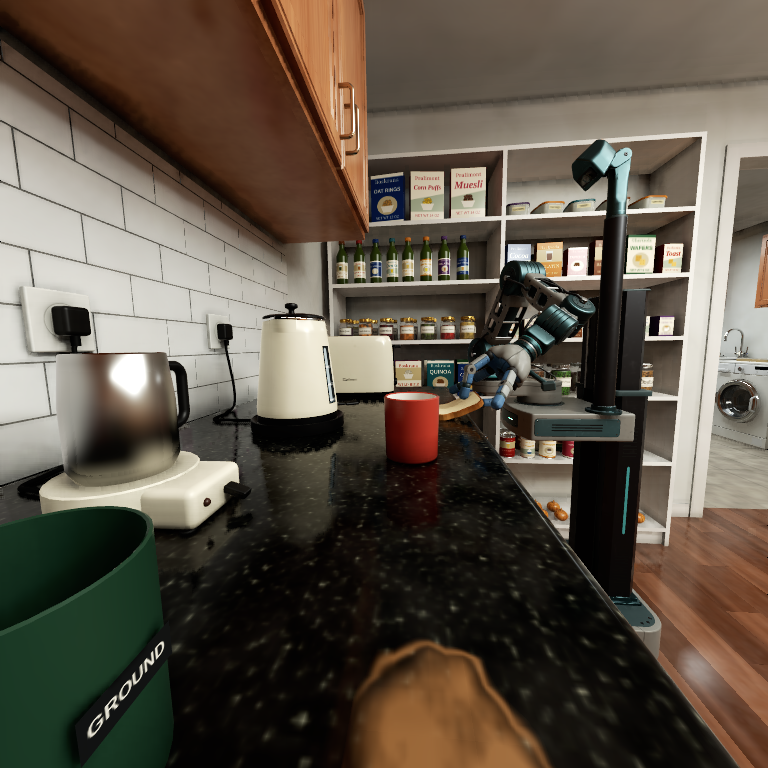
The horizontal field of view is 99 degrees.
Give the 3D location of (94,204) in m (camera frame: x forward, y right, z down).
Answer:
(0.509, -0.452, -0.280)

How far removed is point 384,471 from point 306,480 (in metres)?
0.097

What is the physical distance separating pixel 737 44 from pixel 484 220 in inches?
53.84

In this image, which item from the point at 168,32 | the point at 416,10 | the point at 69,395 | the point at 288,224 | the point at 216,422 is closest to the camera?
the point at 69,395

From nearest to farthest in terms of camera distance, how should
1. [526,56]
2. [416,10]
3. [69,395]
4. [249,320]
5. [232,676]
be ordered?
[232,676], [69,395], [249,320], [416,10], [526,56]

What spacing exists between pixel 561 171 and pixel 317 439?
2.047 metres

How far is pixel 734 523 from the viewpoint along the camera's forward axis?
1924 mm

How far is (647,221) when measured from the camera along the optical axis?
165.4 cm

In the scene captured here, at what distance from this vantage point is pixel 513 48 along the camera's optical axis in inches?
59.32

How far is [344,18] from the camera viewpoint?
0.824m

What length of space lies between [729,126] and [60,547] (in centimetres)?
294.9

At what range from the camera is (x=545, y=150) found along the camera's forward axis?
1576mm

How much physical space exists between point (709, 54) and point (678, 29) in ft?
0.959

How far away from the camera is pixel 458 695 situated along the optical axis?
0.490ft

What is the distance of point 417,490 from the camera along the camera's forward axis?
1.186 ft

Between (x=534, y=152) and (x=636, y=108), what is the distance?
2.526ft

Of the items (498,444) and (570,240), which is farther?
(570,240)

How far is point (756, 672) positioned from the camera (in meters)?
1.061

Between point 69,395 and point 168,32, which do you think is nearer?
point 69,395

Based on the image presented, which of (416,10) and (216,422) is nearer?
(216,422)

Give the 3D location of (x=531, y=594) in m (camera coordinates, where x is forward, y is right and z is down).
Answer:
(0.210, 0.095, 0.135)

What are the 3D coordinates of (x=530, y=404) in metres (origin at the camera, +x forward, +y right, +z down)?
(1.057, 0.475, 0.067)

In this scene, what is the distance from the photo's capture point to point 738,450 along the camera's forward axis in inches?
125.74
